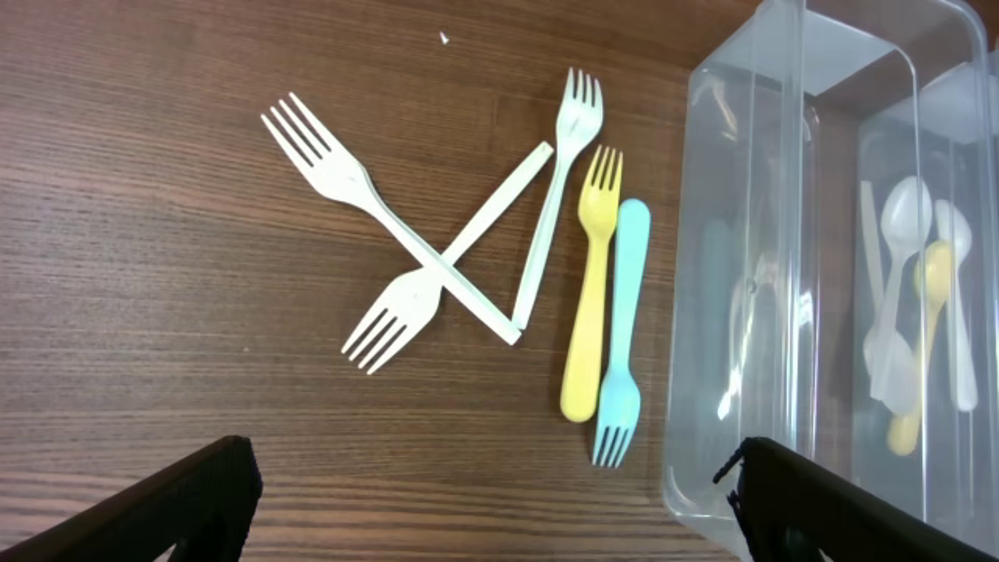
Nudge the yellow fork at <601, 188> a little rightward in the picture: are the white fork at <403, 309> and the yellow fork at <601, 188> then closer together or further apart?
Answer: Further apart.
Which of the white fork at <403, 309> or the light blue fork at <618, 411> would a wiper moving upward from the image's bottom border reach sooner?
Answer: The light blue fork.
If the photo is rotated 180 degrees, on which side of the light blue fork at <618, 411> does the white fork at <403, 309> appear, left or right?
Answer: Right.
